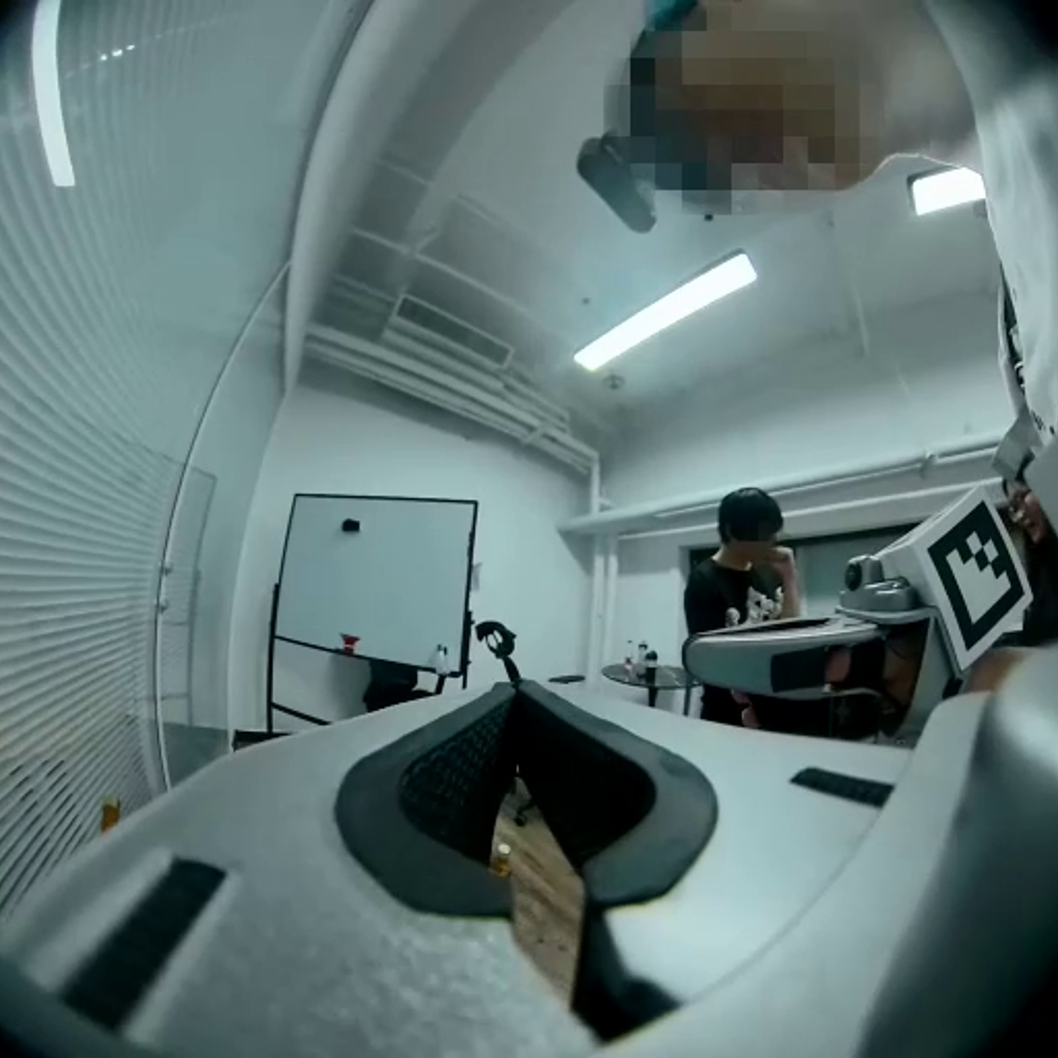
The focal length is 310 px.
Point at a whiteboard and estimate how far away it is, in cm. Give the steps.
Pixel: (391, 585)
Edges: (367, 657), (383, 498)
Size in pixels = √((383 − 367)² + (657 − 498)²) = 160 px
Actual size ≈ 86.7 cm
Distance from the camera = focal length × actual size ÷ size in pixels = 310 × 86.7 ÷ 160 = 168.0 cm
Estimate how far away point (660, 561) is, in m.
2.852
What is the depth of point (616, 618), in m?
3.093
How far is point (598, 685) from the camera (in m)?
2.985
